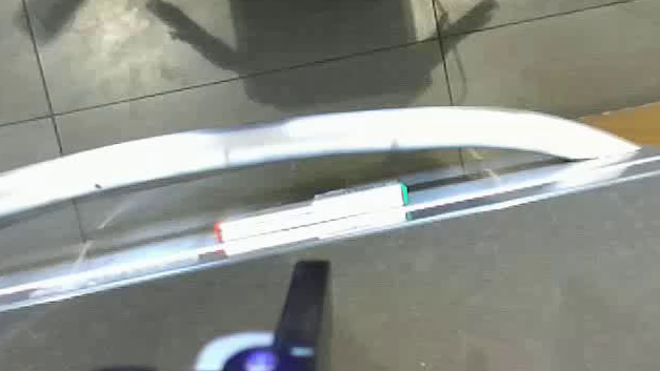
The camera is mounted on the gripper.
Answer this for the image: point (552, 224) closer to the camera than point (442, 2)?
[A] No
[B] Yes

[B]

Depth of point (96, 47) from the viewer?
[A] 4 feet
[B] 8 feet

[A]

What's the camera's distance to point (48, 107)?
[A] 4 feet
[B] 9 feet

[A]

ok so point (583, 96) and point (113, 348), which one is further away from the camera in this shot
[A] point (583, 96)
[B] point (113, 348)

[A]

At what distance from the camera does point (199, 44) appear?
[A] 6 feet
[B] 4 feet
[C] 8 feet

[B]

